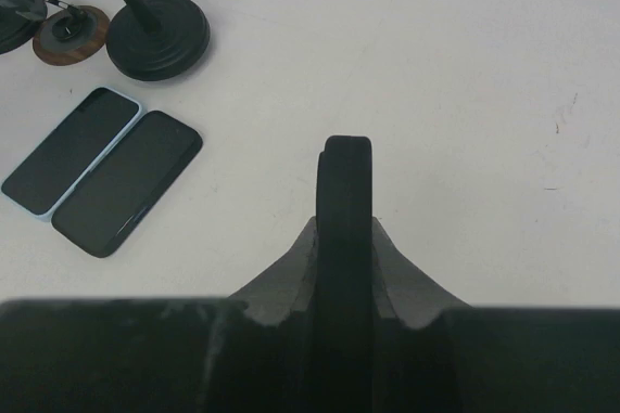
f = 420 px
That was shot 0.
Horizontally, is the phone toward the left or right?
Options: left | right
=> left
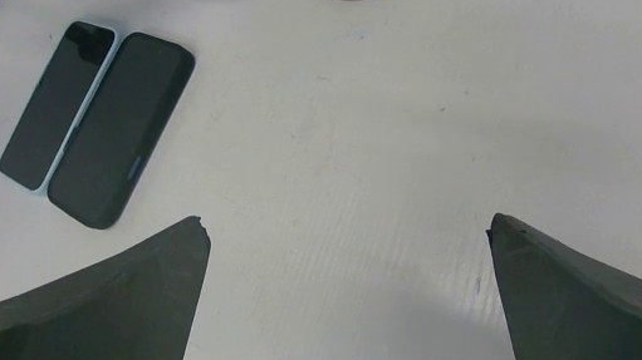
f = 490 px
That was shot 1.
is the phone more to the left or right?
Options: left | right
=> left
